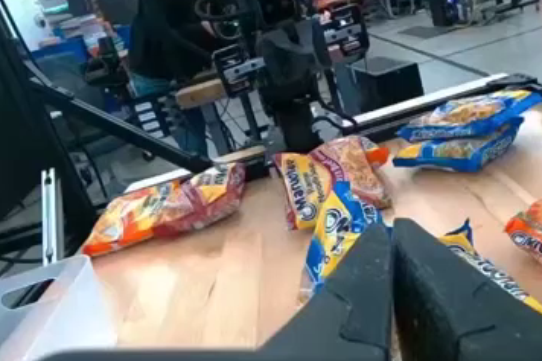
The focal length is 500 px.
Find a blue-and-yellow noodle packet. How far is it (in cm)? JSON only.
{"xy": [469, 118], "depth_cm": 58.0}
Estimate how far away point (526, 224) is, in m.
0.390
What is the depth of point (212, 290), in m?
0.492
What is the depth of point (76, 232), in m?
0.729
